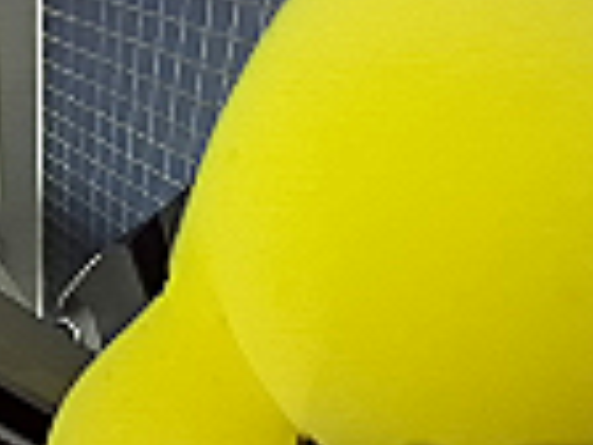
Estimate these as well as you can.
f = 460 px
The surface at <55, 230> sits 112.7 cm from the camera.
In this image, the depth of the surface at <29, 92> is roughly 100.3 cm.
The estimated depth of the surface at <13, 177> from the camera is 105.6 cm.
The z-distance from the camera to the surface at <119, 124> is 87.3 cm.
Of the surface at <50, 203> and the surface at <124, 177>, the one in front from the camera's view is the surface at <124, 177>.
The distance from the surface at <97, 209> to the surface at <119, 124> is 21.3 cm.
The actual distance between the surface at <124, 177> and the surface at <29, 92> is close to 34.6 cm.
The depth of the surface at <97, 209> is 98.1 cm.
